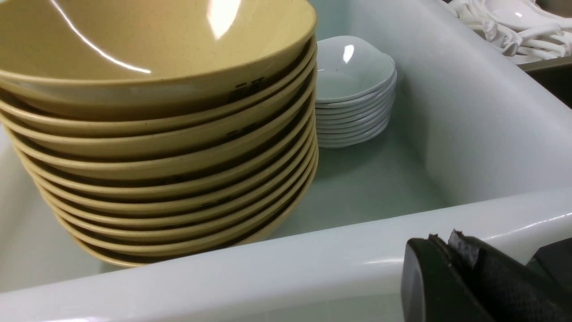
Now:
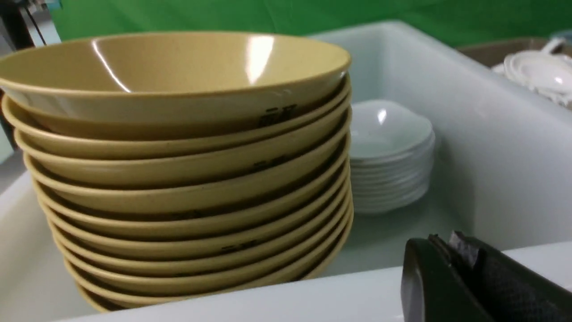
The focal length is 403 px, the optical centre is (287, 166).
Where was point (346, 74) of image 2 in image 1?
[311, 36]
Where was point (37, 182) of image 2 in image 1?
[23, 153]
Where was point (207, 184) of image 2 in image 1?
[185, 154]
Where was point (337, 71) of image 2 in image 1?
[301, 41]
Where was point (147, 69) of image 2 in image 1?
[109, 16]
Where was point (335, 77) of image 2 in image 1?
[300, 44]
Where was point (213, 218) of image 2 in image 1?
[192, 182]
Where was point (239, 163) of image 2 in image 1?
[213, 134]
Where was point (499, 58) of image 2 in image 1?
out of view
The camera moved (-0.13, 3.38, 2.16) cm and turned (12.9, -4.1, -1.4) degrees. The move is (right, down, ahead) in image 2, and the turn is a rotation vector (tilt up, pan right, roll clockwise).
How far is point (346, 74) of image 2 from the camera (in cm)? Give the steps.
Same point in image 1: (311, 36)
Lens distortion: small
With the camera's turn undone = (311, 36) rotated by (-12.9, 4.1, 1.4) degrees = (340, 131)
Shift in y = 131 - 74 = 57 px
Pixels from centre = 131 - 166 = -35 px
Depth = (focal length * move down - pixels from centre * move ahead) / shift = (403 * 3.38 - (-35) * 2.16) / 57 = (1362.14 - (-75.6)) / 57 = 1437.74 / 57 = 25.2 cm
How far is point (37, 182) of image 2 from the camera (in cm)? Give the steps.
Same point in image 1: (23, 153)
Lens distortion: small
With the camera's turn undone = (23, 153) rotated by (-12.9, 4.1, 1.4) degrees = (58, 237)
Shift in y = 237 - 182 = 55 px
Pixels from centre = 237 - 166 = 71 px
Depth = (focal length * move down - pixels from centre * move ahead) / shift = (403 * 3.38 - 71 * 2.16) / 55 = (1362.14 - 153.36) / 55 = 1208.78 / 55 = 22.0 cm
